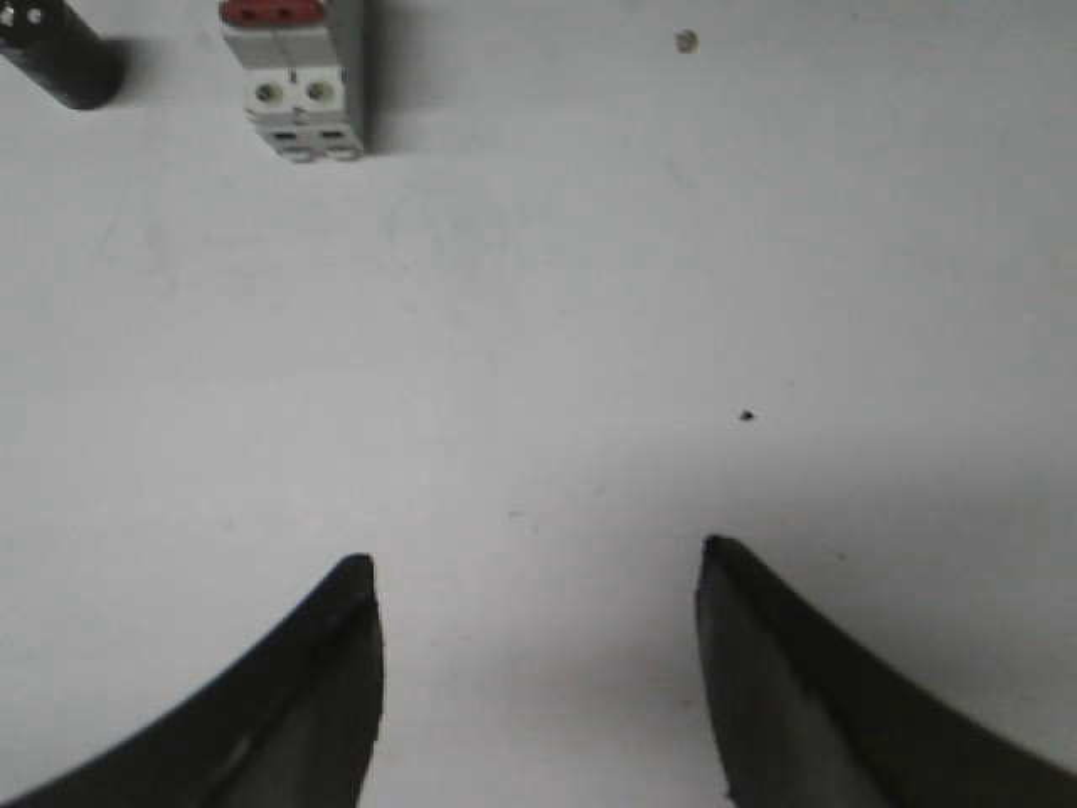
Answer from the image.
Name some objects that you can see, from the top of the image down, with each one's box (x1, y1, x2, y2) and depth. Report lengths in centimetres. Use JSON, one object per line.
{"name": "black cylindrical object", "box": [0, 0, 125, 109], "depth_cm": 29.8}
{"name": "gray terminal block", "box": [220, 0, 365, 163], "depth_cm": 29.2}

